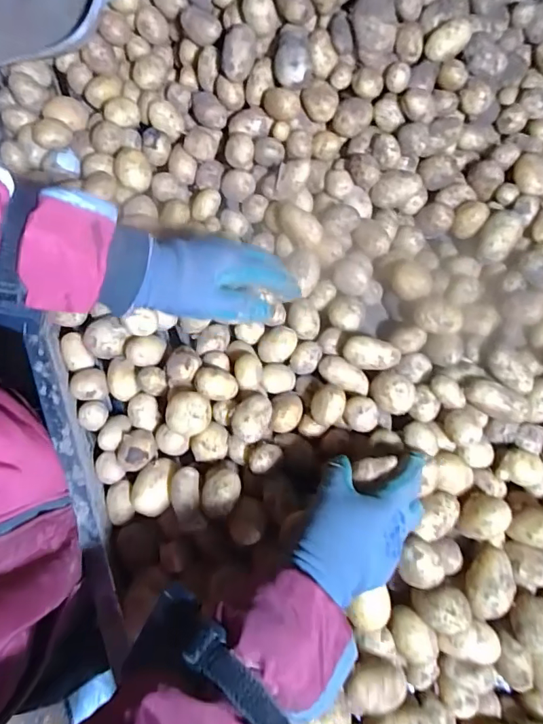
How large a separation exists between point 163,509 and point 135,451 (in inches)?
2.66

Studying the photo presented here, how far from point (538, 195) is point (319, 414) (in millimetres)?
408

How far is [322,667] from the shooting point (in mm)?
308

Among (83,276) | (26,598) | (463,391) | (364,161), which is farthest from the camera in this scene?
(364,161)

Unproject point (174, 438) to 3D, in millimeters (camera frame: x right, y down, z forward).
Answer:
(-106, 83, 513)

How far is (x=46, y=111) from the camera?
62.6cm

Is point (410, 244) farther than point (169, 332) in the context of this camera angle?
Yes

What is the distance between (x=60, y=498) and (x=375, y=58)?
590 millimetres

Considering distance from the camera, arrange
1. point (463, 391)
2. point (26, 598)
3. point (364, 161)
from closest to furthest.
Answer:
point (26, 598)
point (463, 391)
point (364, 161)

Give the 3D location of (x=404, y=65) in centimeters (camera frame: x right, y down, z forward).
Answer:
(16.3, -36.3, 57.6)

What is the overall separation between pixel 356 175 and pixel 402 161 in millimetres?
79

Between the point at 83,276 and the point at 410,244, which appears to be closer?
the point at 83,276

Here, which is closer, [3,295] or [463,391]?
[3,295]

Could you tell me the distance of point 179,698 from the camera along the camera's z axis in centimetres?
27.5

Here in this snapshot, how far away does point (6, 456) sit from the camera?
30.3 centimetres

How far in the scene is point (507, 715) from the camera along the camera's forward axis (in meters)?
0.46

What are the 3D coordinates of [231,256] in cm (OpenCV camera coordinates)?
(-3.7, -9.8, 43.6)

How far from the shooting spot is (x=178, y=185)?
62.4 centimetres

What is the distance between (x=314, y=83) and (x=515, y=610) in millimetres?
632

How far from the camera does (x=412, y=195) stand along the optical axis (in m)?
0.59

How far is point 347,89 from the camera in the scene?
0.61m

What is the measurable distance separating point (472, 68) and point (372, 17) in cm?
14.8

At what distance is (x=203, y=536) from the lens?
50.6 cm
